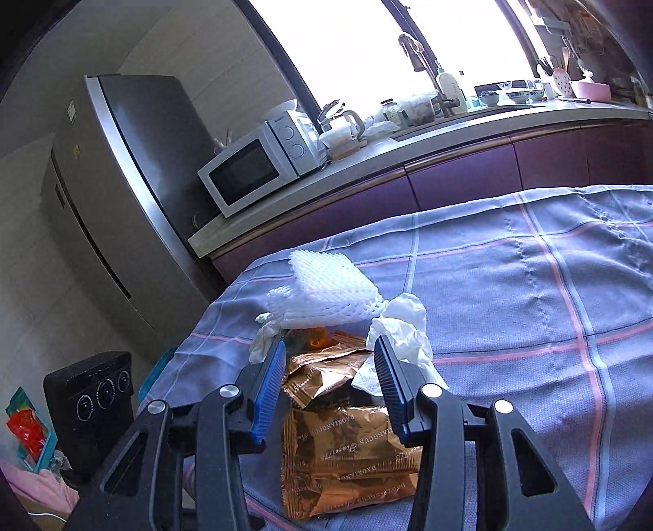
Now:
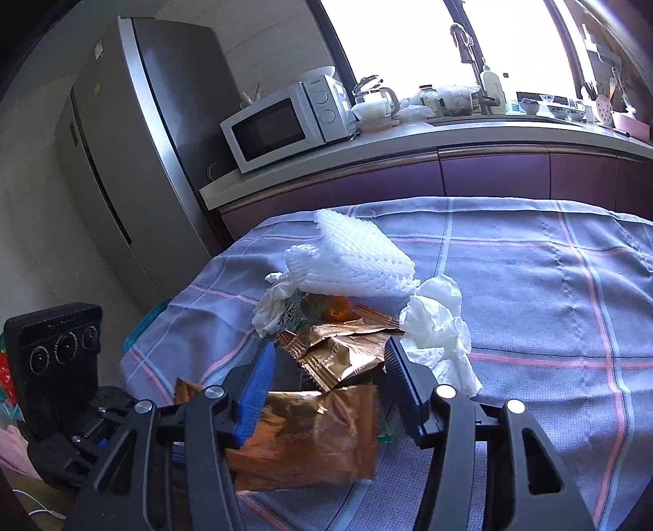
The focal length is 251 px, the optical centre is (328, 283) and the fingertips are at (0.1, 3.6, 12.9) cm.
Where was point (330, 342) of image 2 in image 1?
[306, 368]
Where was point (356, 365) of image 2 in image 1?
[327, 385]
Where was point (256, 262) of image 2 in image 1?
[247, 304]
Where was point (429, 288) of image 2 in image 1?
[394, 307]
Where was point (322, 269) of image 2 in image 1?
[297, 308]
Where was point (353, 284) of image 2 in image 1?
[325, 316]
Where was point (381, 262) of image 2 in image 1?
[345, 294]
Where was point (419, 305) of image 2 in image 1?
[380, 326]
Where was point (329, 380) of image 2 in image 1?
[305, 399]
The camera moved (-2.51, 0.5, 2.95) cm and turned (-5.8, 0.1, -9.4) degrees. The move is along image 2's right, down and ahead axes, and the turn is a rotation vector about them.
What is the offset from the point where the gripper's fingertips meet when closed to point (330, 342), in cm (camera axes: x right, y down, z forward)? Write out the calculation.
Same point in image 1: (306, 368)
Lens distortion: small
With the camera's turn undone = (306, 368) rotated by (5.8, -0.1, 9.4) degrees = (295, 336)
Disparity in x = 295 - 330 = -35 px
Pixels from centre = 295 - 328 = -33 px
Depth = (focal length * move right - pixels from centre * move ahead) / disparity = (251 * (-2.51) - (-33) * 2.95) / (-35) = (-630.01 - (-97.35)) / (-35) = -532.66 / (-35) = 15.2 cm
Right of the camera = (x - centre x) * depth / focal length = (330 - 328) * 15.2 / 251 = 0.1 cm
Down from the camera = (y - centre y) * depth / focal length = (342 - 283) * 15.2 / 251 = 3.6 cm
Offset = (right, down, depth) - fingertips = (0.1, 3.6, 15.2) - (0.1, 3.6, 12.9) = (0.0, 0.0, 2.3) cm
Between the fingers? no
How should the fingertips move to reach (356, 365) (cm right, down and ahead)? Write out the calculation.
Same point in image 1: (327, 385)
Lens distortion: small
With the camera's turn undone = (327, 385) rotated by (5.8, -0.1, 9.4) degrees = (313, 355)
Disparity in x = 313 - 356 = -43 px
Pixels from centre = 313 - 328 = -15 px
Depth = (focal length * move right - pixels from centre * move ahead) / disparity = (251 * (-2.51) - (-15) * 2.95) / (-43) = (-630.01 - (-44.25)) / (-43) = -585.76 / (-43) = 13.6 cm
Right of the camera: about 1.6 cm
Down from the camera: about 4.7 cm
Offset = (right, down, depth) - fingertips = (1.6, 4.7, 13.6) - (0.1, 3.6, 12.9) = (1.5, 1.1, 0.7) cm
Between the fingers? maybe
